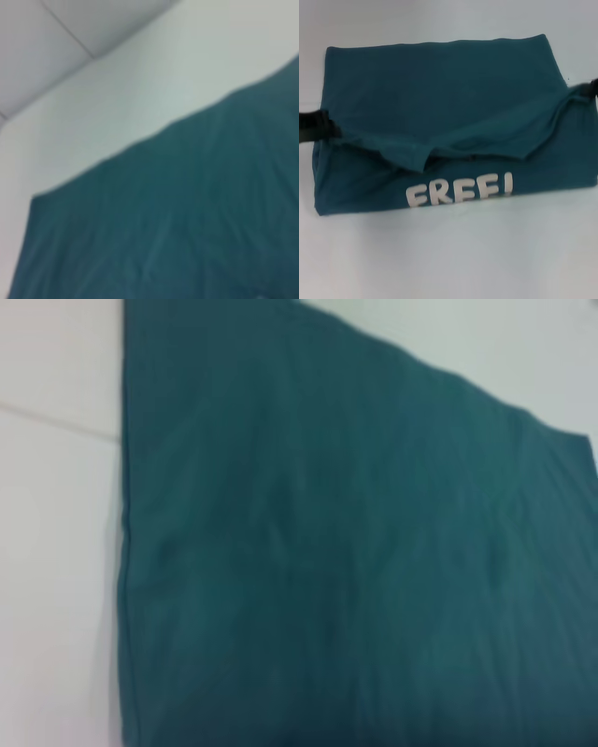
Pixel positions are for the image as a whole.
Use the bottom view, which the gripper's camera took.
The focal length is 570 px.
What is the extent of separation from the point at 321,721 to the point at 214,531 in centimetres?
11.1

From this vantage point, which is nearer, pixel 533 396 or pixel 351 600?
pixel 351 600

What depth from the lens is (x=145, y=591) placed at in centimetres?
26.4

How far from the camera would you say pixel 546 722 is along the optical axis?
37.8 centimetres

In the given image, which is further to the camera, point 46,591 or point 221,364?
point 221,364

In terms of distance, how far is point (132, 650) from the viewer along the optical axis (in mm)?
250

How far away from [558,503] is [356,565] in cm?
28.2

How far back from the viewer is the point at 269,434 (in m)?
0.364

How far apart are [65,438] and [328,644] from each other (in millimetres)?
173

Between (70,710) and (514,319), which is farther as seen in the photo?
(514,319)

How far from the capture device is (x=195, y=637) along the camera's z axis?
0.264m

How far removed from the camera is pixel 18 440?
273mm

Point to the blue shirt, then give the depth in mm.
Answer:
[356,560], 355 mm

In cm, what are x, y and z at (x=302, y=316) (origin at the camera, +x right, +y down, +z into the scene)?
(0.8, -16.3, 44.3)

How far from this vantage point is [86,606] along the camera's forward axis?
0.253 meters

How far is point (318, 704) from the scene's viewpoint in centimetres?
28.7

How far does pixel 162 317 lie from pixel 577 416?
53.0 cm

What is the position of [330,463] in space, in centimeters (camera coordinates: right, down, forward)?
(2.6, -4.3, 38.6)
